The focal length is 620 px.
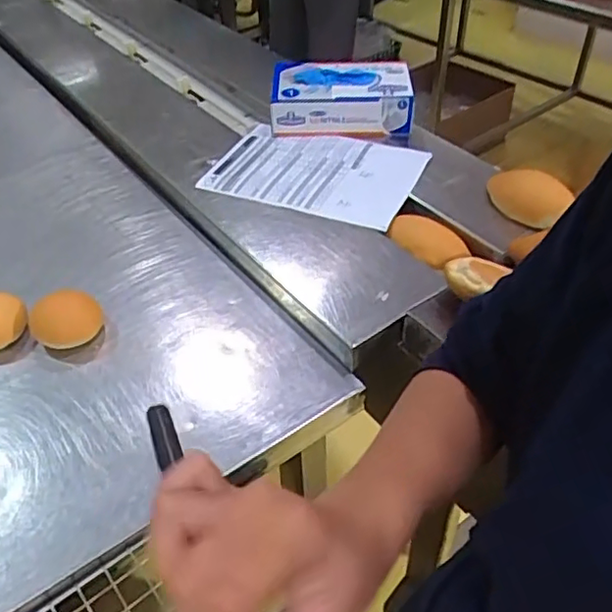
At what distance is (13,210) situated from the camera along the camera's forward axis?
0.936 meters

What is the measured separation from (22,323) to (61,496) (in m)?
0.250

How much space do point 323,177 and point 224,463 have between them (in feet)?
1.491

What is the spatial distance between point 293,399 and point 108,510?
21.5 centimetres

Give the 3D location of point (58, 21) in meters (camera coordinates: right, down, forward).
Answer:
(-0.619, -0.712, 1.544)

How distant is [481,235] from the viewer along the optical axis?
785 mm

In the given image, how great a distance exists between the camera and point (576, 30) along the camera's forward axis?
246.8cm

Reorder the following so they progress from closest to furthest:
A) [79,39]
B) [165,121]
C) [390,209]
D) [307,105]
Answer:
[390,209]
[307,105]
[165,121]
[79,39]

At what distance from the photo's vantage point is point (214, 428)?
25.10 inches

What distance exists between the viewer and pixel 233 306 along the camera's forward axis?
78.6 centimetres

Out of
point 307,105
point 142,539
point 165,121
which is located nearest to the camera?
point 142,539

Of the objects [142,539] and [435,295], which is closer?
[142,539]

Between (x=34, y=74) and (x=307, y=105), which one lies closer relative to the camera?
(x=307, y=105)

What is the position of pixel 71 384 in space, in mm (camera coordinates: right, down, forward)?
(-262, 88, 689)

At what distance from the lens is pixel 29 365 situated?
0.708 meters

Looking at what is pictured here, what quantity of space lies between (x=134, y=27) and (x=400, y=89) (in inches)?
31.89

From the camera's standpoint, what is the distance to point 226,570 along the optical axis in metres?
0.215

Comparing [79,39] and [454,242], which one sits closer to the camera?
[454,242]

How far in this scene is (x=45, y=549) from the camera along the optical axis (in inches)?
21.99

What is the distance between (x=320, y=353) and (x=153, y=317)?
0.221 m

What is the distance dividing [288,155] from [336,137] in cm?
8.1

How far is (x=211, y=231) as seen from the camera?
2.876 ft

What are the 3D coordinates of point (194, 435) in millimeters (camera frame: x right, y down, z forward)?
(-113, 132, 627)
